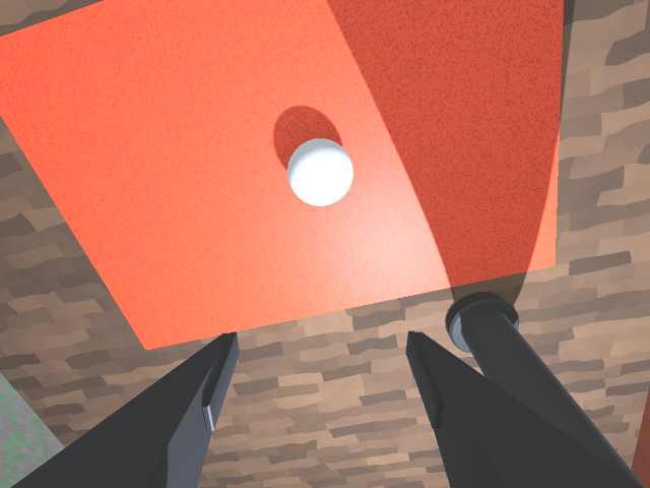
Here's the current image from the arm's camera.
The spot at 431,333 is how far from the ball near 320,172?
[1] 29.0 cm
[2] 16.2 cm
[1] 29.0 cm
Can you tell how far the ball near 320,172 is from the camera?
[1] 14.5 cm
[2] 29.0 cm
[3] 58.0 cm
[2] 29.0 cm
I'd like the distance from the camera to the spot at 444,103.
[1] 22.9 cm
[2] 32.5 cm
[2] 32.5 cm
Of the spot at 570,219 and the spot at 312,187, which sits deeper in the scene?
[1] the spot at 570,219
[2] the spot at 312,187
[1] the spot at 570,219
